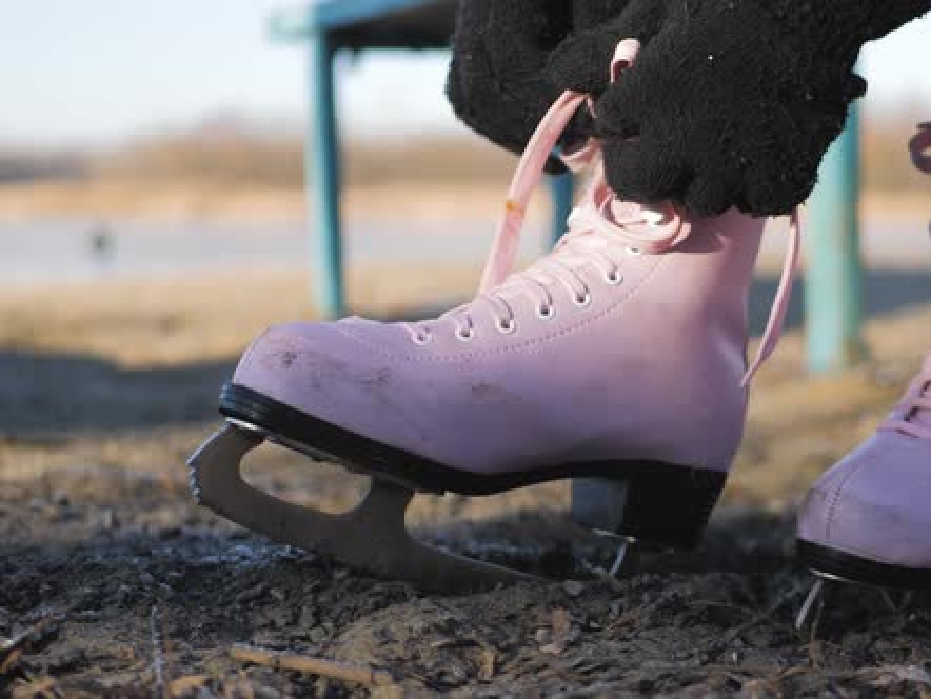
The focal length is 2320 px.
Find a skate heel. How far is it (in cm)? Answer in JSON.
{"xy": [649, 504], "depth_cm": 112.9}
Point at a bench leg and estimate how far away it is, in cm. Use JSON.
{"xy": [325, 182], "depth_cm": 311.0}
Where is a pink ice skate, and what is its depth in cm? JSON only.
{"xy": [519, 384], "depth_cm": 108.9}
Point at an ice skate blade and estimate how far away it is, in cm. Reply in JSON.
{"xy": [335, 533], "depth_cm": 105.9}
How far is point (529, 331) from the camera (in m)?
1.10
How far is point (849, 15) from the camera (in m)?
1.02
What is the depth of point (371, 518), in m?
1.07
